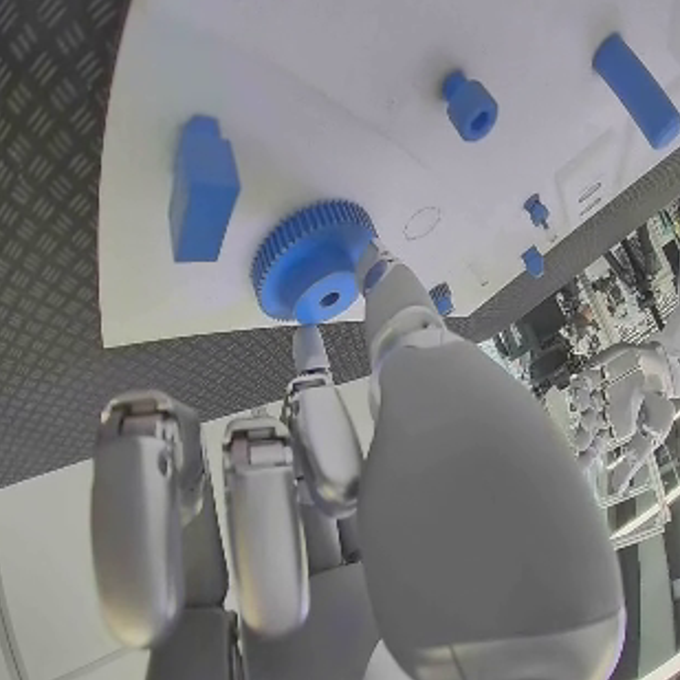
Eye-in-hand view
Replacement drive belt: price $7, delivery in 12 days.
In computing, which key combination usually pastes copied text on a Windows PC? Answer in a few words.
Ctrl + V
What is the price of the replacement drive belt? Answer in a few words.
$7
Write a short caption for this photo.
Robot hand handling blue parts on a white surface
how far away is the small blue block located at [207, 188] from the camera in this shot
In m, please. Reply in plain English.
Its depth is about 0.060 m.
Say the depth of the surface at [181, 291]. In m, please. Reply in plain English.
It's 0.119 m away.
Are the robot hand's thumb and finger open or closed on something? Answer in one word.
Closed
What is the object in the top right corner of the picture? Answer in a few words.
A blue curved bar
